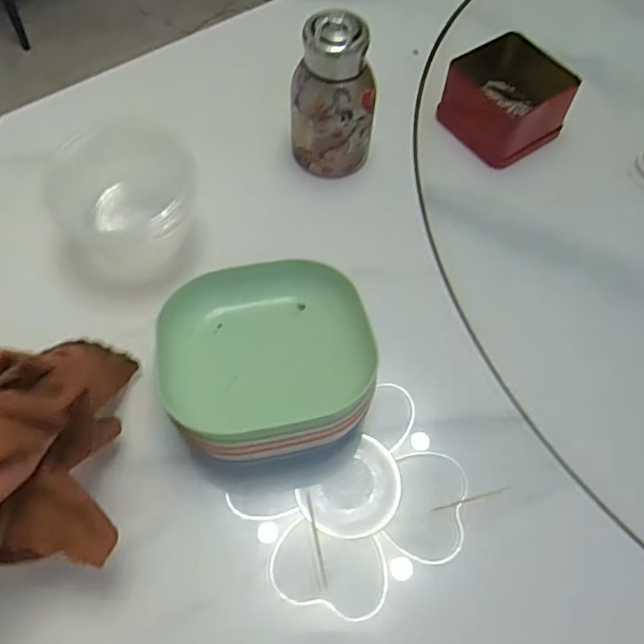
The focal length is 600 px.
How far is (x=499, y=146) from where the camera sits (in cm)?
54.2

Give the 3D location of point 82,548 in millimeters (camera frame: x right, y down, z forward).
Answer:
(-127, 120, 318)

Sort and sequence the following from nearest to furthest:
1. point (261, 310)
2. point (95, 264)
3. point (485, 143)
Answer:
1. point (261, 310)
2. point (95, 264)
3. point (485, 143)

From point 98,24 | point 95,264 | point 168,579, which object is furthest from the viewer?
point 98,24

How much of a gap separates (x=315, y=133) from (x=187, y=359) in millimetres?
218

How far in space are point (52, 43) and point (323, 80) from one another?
1.536 m

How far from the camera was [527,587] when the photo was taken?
0.402 metres

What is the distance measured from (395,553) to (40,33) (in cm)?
178.4

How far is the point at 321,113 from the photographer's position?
0.481 metres

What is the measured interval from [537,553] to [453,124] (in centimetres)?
37.9

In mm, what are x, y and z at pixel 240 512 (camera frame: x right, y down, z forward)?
(-57, 133, 417)

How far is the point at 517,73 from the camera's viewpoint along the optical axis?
23.10 inches

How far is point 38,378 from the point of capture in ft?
0.959

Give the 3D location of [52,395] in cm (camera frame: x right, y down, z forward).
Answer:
(-12.7, 3.5, 28.2)

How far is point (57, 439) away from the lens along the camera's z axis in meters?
0.309

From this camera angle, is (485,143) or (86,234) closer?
(86,234)

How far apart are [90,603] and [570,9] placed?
35.57 inches

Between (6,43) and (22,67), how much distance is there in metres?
0.113

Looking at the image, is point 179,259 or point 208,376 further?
point 179,259

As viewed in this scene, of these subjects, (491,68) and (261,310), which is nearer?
(261,310)

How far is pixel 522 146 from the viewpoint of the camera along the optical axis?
1.815 ft

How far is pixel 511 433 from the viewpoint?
0.444 m

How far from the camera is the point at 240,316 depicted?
43.9cm
